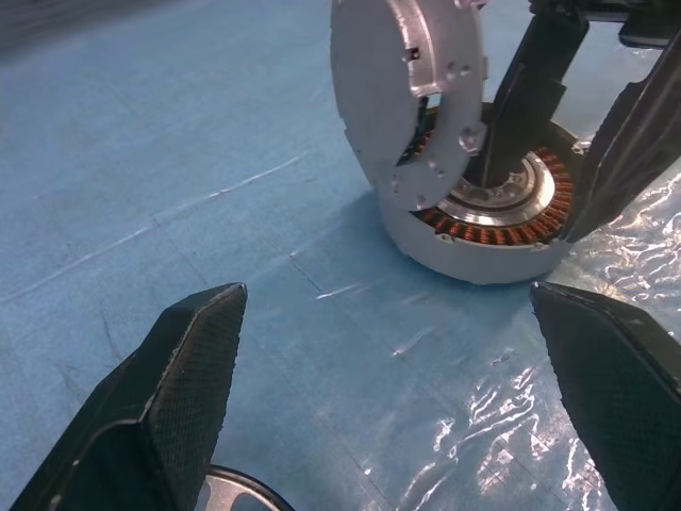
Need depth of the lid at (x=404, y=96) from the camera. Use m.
0.134m.
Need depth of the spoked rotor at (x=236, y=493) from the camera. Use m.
0.129m.
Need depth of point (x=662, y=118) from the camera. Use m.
0.113m.
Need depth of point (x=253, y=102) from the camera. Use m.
0.281m.
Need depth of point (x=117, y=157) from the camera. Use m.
0.256m.
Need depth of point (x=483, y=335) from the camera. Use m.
0.162m.
